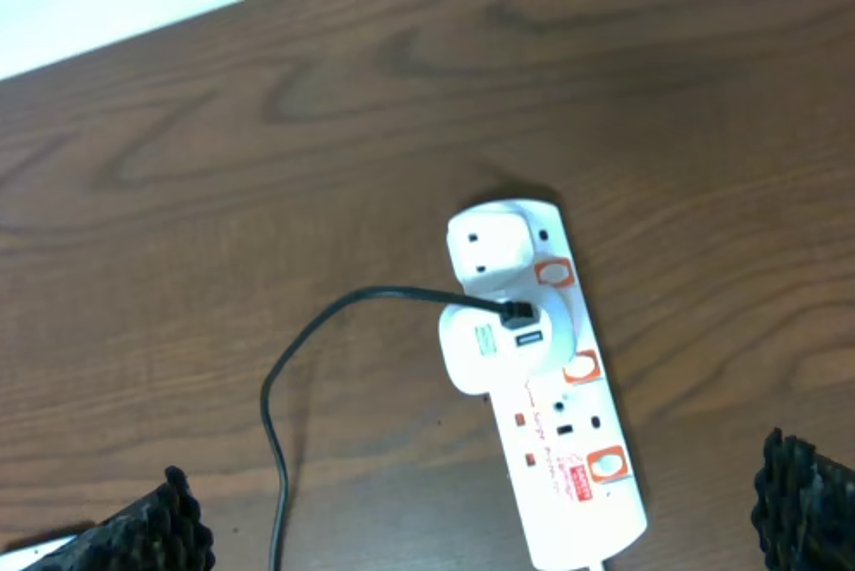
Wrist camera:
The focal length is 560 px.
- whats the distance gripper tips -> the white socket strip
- 194 millimeters
